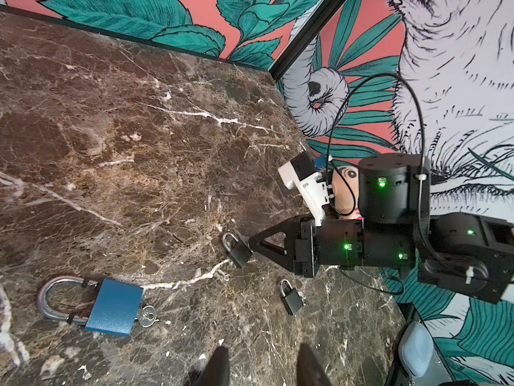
If this photo were mirrored horizontally, on which side of the blue padlock seen at (112, 317) would the gripper appear, right or left? Format: JSON
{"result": "left"}

Which side of the blue padlock seen at (112, 317) would I tap, left or right as seen in the image, to move it farther from the small black padlock seen at (292, 299)? Format: JSON
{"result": "right"}

If the gripper swept sideways toward the small black padlock seen at (292, 299), which of its sides, right or left, would the gripper reach first, as seen from the camera? Format: JSON
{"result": "left"}

